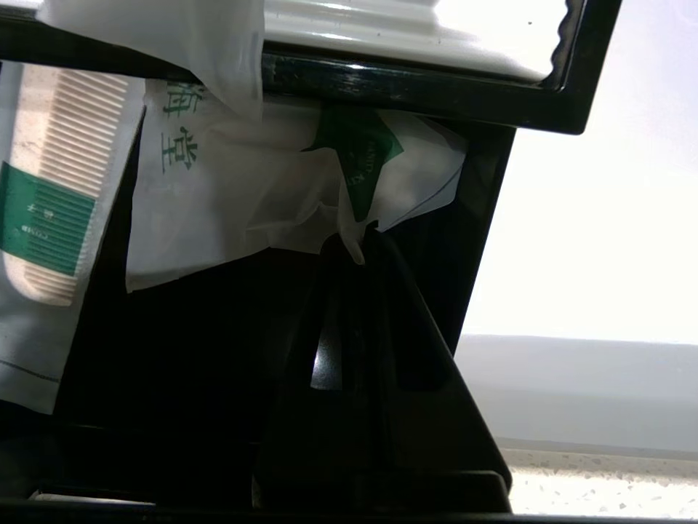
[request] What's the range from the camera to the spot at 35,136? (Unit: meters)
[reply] 0.130
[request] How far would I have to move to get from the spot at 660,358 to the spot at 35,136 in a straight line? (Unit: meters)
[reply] 0.363
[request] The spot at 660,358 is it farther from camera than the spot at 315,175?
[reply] yes
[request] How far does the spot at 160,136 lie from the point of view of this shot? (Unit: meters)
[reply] 0.132
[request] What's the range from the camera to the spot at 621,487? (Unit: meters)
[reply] 0.215
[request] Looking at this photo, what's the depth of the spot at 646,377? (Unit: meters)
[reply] 0.296
